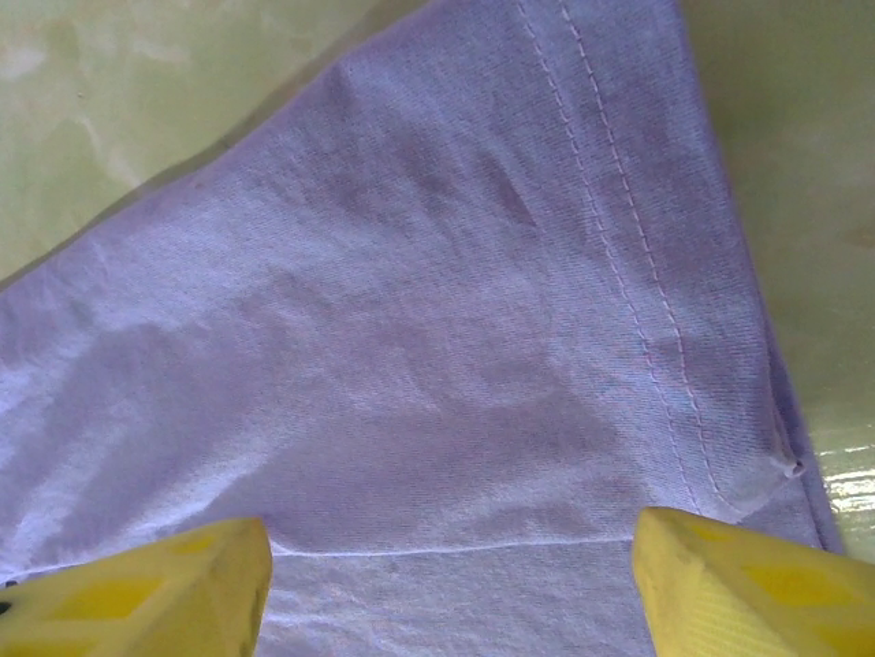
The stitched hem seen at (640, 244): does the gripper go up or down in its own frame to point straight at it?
It's up in the gripper's frame.
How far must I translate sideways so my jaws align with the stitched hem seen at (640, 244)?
It comes to 3.7 cm right.
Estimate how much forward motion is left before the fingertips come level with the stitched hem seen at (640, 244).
Roughly 3.2 cm ahead of the tips.
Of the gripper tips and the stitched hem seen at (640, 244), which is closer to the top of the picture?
The stitched hem seen at (640, 244) is nearer the top of the picture than the gripper tips.
